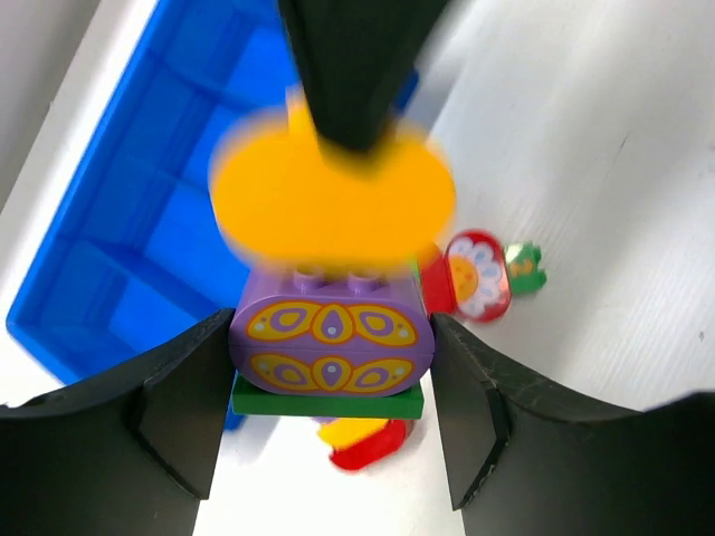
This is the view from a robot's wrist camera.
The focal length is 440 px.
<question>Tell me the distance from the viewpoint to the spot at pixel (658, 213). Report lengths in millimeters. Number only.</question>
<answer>294</answer>
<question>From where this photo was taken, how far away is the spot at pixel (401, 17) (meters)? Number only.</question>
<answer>0.088</answer>
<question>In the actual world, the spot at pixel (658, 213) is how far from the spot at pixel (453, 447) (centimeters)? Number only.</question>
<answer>27.2</answer>
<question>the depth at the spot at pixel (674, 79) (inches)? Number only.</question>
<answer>11.8</answer>
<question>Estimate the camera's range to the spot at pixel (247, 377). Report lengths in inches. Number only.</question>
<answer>5.4</answer>
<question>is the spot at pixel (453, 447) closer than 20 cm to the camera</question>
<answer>Yep.</answer>
